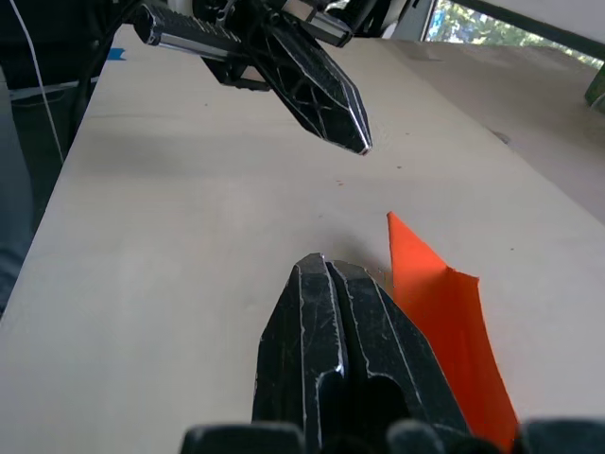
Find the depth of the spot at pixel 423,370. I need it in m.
Estimated at 0.060 m.

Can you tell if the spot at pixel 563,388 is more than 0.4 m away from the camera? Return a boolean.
false

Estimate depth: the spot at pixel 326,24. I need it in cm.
It's roughly 19.9 cm from the lens.

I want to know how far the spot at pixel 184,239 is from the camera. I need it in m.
Around 0.219 m.

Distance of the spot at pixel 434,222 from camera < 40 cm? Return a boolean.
true

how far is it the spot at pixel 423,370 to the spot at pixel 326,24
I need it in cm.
Somewhere around 19.3 cm.

